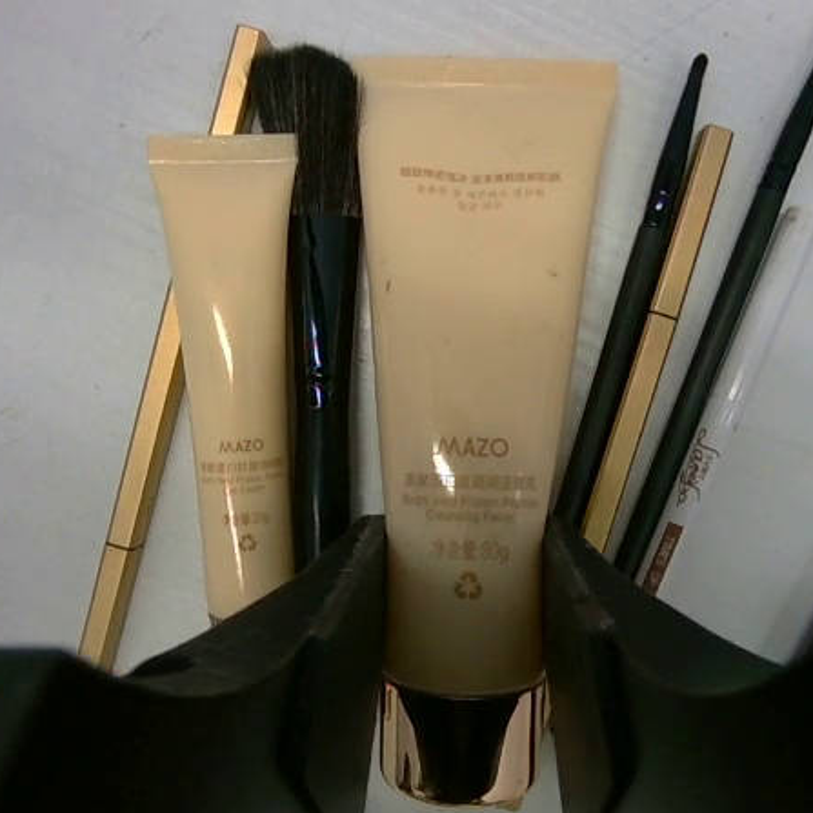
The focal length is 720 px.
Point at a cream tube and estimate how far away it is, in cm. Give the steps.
Location: (479, 150)
Edges: (487, 60), (487, 802)
Apparent size = 802 - 60 = 742 px
True size: about 14.2 cm
Distance from the camera = focal length * true size / apparent size = 720 * 14.2 / 742 = 13.8 cm
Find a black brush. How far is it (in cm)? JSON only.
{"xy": [306, 90], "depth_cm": 14.0}
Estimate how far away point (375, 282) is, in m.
0.14
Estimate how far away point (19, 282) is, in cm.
15.6
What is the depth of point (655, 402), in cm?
15.4
